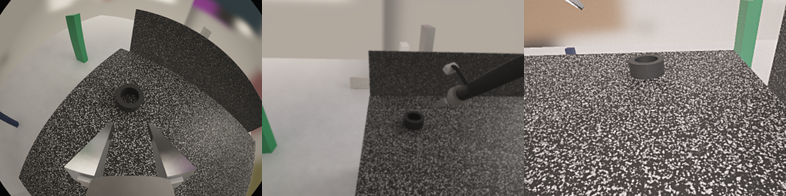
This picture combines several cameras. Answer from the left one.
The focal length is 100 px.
* **pixel (155, 40) camera range:** 61 centimeters.
* **pixel (185, 69) camera range:** 66 centimeters.
* **pixel (41, 121) camera range:** 107 centimeters.
* **pixel (175, 39) camera range:** 53 centimeters.
* **pixel (181, 53) camera range:** 59 centimeters.
